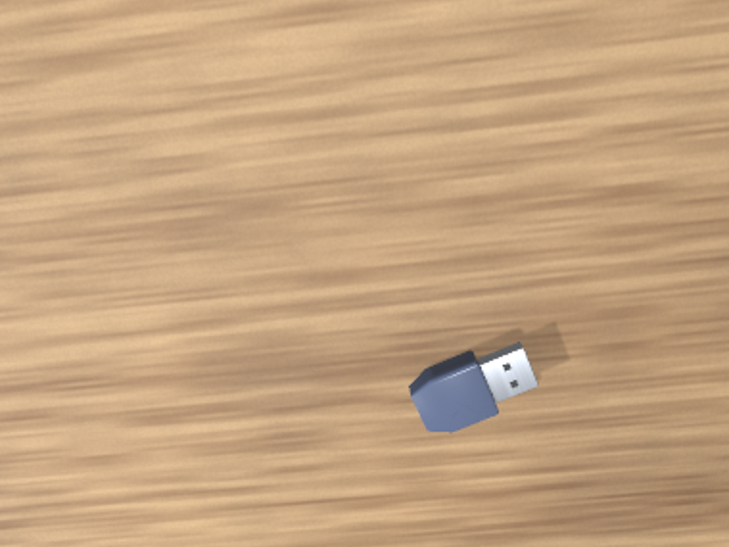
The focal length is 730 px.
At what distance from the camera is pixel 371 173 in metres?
0.180

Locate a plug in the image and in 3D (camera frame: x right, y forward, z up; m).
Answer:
[470, 386], at (0.027, 0.187, -0.029)

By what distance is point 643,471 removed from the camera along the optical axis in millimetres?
206

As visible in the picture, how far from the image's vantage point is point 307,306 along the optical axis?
0.621 feet

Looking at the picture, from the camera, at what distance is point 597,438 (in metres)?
0.203
